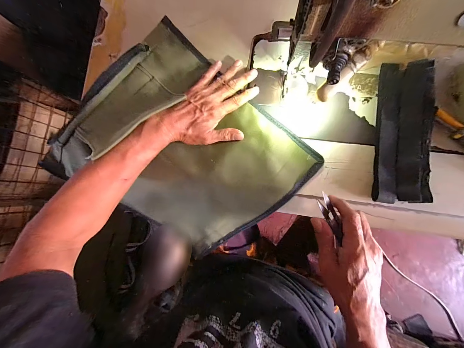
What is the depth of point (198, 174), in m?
0.32
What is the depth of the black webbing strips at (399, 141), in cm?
30.5
